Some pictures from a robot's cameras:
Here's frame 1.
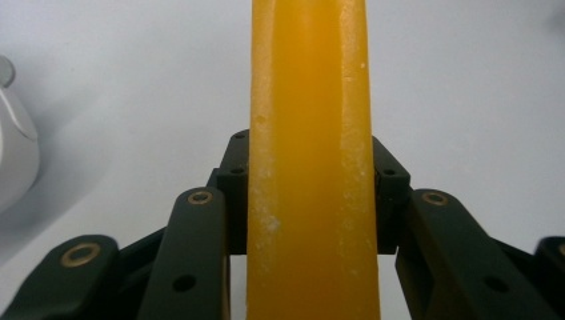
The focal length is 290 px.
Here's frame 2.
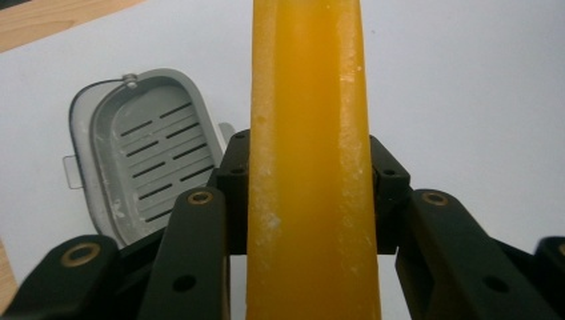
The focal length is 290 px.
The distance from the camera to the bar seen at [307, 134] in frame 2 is 7 centimeters.
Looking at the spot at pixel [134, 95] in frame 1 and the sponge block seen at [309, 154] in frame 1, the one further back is the spot at pixel [134, 95] in frame 1.
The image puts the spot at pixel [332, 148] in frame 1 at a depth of 7 centimeters.
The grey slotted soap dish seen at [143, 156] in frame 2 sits 20 centimeters from the camera.
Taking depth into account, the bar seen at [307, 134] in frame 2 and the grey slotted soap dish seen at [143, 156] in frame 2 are 17 centimeters apart.
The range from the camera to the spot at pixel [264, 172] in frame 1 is 7 centimeters.
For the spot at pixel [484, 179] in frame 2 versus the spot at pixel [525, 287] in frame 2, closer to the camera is the spot at pixel [525, 287] in frame 2.
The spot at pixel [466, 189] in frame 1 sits 21 centimeters from the camera.
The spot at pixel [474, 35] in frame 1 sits 25 centimeters from the camera.
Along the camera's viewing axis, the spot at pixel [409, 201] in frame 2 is 8 centimeters out.
